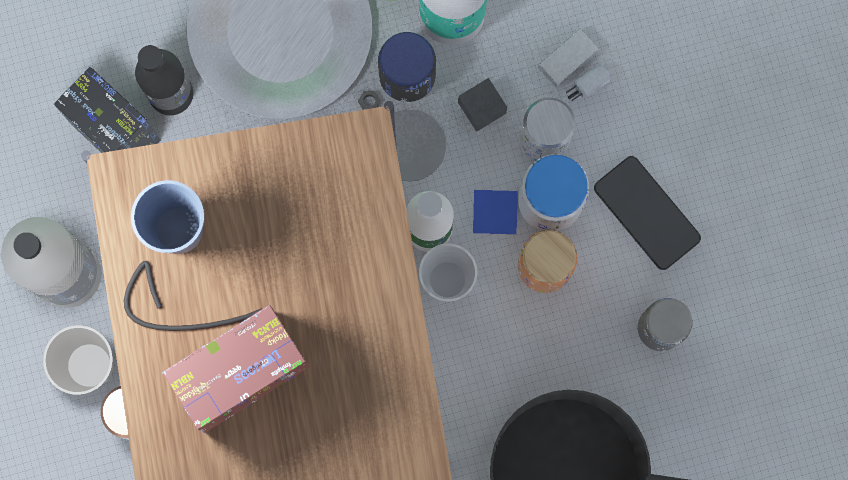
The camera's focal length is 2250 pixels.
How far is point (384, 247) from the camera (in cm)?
229.8
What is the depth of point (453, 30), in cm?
288.8
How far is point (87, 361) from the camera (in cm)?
292.0
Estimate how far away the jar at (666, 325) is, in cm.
281.2
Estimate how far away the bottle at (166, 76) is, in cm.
283.7
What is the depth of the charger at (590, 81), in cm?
301.6
